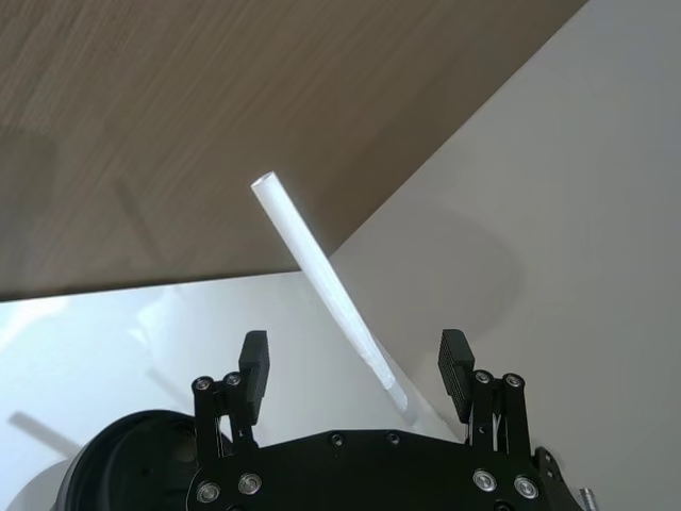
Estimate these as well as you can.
Tell me the distance between the camera and the spot at pixel (x=591, y=94). I need it in inches. Just the number.
Answer:
21.0
Tell me the distance between the camera and the spot at pixel (x=98, y=399). I need it in inches. Just the number.
Answer:
10.9
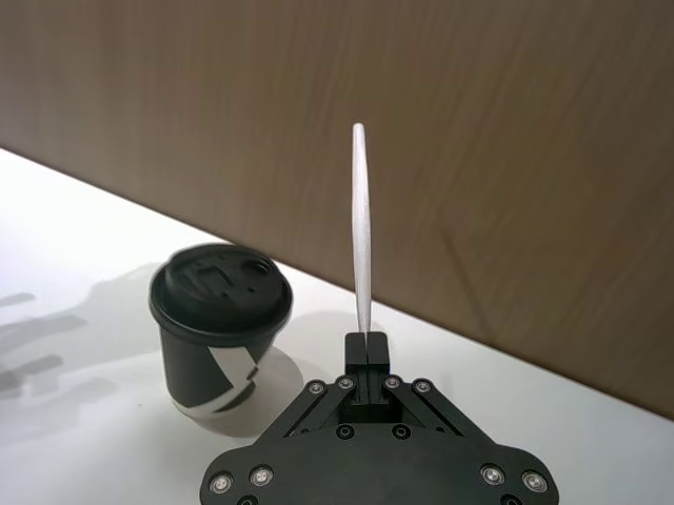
Tell me the distance between the camera and the spot at pixel (x=410, y=197). I need it in inches. Just the number.
Answer:
14.8
Tell me the distance between the camera and the spot at pixel (x=494, y=109). I need it in inches. Just the number.
Answer:
12.7
